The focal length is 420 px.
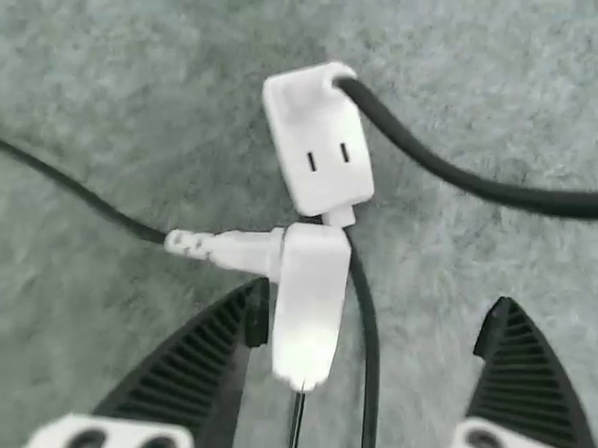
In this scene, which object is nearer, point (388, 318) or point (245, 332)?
point (245, 332)

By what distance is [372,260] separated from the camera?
16.9cm

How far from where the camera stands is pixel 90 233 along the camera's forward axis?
0.160m

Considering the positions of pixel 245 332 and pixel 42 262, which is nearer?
pixel 245 332

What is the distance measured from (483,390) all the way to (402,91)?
0.121m

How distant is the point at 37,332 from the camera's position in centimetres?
15.8

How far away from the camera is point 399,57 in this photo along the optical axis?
0.170 meters

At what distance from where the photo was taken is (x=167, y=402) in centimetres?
8.3

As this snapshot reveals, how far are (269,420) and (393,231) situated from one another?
0.288 feet

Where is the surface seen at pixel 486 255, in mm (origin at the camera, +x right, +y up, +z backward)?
(76, -13, -172)

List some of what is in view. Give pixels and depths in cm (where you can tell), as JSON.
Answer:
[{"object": "thick black cable", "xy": [452, 174]}, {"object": "two-slot socket", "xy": [318, 150], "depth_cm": 14.6}, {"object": "ribbed plug", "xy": [225, 249], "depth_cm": 14.8}, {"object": "white block", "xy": [308, 301], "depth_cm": 14.0}]

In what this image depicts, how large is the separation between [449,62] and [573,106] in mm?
56

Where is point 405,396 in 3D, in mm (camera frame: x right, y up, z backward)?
(43, -69, -169)

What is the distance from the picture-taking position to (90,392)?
15.9 centimetres

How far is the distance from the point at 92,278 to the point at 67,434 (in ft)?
0.318

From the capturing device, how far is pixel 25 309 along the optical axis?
0.517ft

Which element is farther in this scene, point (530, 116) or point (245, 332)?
point (530, 116)

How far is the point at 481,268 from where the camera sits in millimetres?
172
